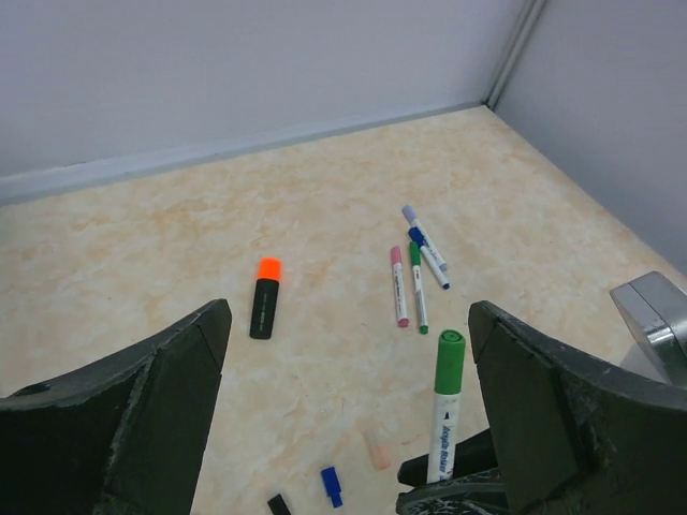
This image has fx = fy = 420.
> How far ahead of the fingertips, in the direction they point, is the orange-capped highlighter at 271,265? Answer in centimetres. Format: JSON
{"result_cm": 24.6}
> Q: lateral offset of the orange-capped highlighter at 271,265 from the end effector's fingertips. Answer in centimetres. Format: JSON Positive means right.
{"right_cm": -10.0}
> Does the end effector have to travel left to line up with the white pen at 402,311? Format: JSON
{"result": false}
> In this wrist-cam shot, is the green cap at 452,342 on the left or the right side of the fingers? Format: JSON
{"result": "right"}
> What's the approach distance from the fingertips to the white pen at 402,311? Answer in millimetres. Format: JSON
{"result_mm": 202}
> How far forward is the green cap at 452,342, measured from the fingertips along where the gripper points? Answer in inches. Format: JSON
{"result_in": 0.5}
